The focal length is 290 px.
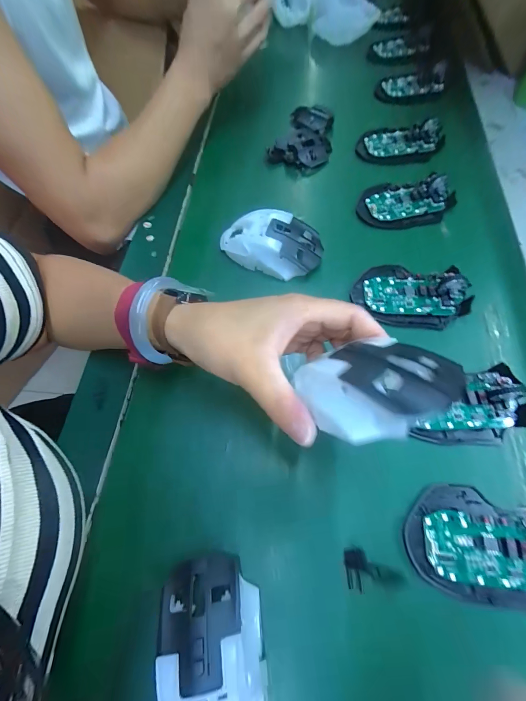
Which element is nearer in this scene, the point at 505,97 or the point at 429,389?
the point at 429,389

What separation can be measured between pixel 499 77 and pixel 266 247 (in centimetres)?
52.2

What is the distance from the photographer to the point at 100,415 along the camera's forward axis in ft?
0.915

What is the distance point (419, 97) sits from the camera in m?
0.455

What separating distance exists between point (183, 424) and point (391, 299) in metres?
0.252

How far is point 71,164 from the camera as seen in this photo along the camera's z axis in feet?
1.049

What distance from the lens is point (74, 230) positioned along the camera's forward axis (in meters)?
0.341

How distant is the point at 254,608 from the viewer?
20.5 cm

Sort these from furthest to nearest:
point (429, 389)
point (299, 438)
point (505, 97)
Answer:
1. point (505, 97)
2. point (299, 438)
3. point (429, 389)

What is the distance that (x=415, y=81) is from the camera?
459 millimetres

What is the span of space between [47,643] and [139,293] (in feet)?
0.708

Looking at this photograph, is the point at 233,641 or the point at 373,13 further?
the point at 373,13

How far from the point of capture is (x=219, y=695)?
0.564 ft

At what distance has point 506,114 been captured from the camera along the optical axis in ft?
1.427

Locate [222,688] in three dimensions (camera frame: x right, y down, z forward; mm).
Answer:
(-24, 199, 173)

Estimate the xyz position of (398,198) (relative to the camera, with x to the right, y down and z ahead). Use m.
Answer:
(0.167, -0.187, 0.362)

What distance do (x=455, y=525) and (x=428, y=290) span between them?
0.697 feet

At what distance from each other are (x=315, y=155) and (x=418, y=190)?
14.4 cm

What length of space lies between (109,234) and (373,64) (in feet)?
1.787

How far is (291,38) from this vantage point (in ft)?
1.756

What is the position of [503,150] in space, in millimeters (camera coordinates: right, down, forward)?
(330, -275, 403)

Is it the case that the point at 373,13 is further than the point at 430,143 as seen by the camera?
Yes

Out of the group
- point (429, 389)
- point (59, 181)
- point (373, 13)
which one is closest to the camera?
point (429, 389)
